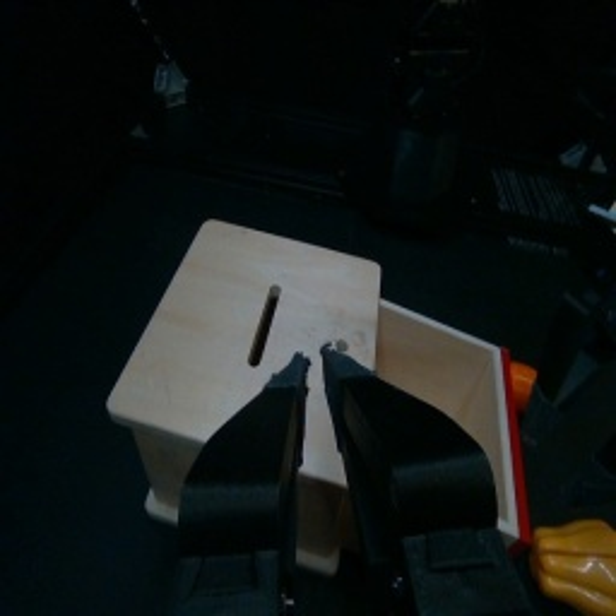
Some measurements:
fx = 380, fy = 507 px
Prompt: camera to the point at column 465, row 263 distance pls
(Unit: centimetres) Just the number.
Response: 55.2

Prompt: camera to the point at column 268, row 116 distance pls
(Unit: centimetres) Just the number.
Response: 78.8

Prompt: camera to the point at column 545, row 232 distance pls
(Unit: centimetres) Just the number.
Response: 59.9

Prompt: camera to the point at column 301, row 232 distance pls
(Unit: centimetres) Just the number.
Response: 56.4

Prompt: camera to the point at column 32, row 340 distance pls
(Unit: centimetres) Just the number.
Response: 41.6

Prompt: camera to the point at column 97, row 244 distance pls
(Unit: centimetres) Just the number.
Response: 51.4

